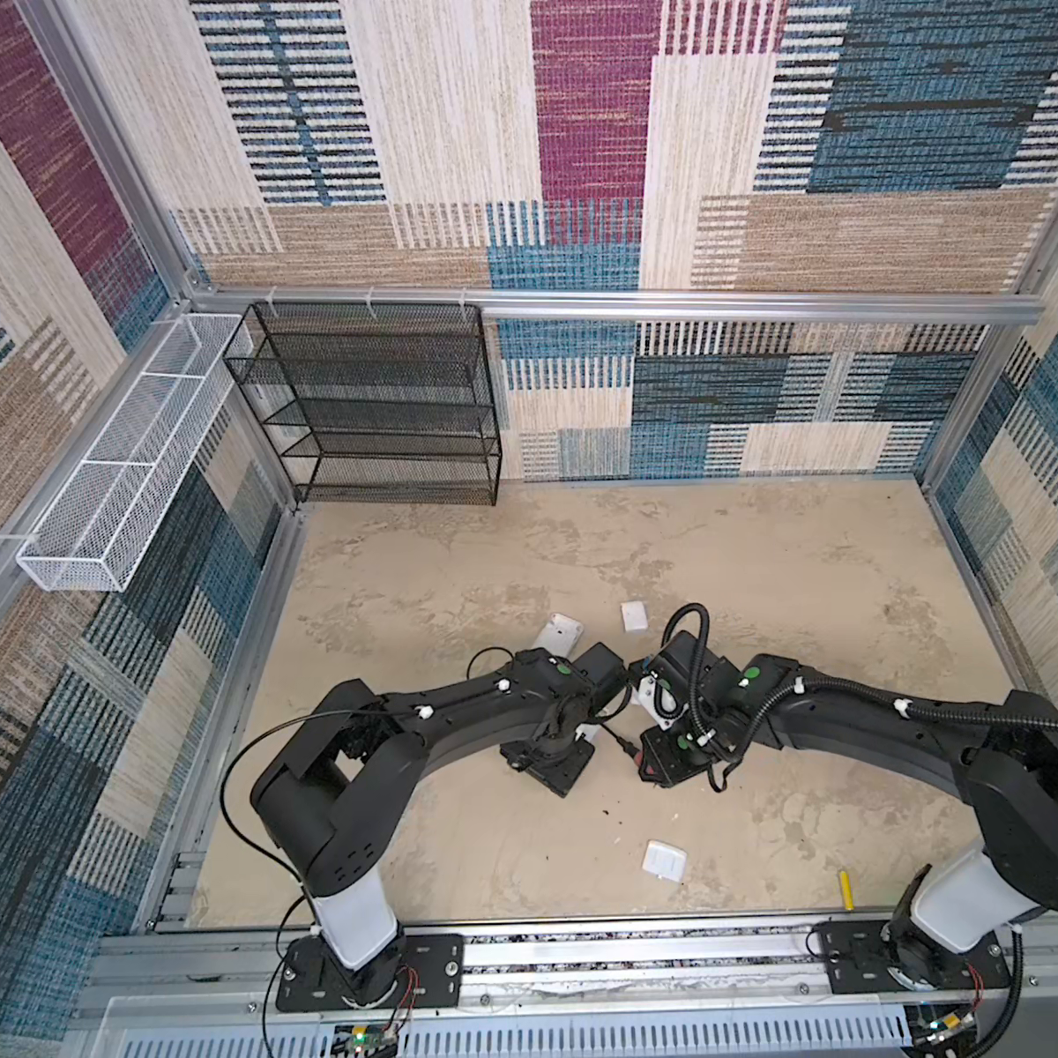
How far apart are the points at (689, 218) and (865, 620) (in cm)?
64.9
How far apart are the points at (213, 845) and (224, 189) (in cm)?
83.2
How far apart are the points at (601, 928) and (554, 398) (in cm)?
78.9
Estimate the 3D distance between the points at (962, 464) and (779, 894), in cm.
80.3
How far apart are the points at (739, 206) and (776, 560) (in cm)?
54.2
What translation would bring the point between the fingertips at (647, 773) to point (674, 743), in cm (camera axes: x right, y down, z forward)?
2.1, -6.5, -9.2
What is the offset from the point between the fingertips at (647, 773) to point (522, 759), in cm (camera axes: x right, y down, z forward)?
-15.4, -3.4, -5.0
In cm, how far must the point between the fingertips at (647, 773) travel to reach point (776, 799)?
17.7
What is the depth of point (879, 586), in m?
1.09
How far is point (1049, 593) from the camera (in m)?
0.97
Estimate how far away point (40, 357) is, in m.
0.70
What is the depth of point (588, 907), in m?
0.79
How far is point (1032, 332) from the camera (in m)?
0.99
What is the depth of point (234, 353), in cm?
87.8
